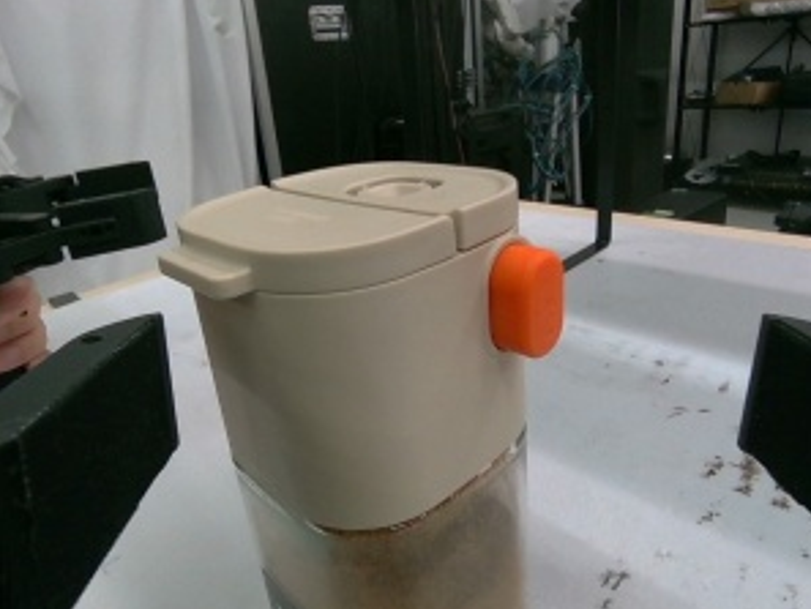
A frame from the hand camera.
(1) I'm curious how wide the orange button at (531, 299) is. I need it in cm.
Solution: approximately 1.3 cm
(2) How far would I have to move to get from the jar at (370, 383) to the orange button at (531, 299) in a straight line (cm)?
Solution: approximately 3.1 cm
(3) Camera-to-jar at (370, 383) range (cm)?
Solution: approximately 9.7 cm
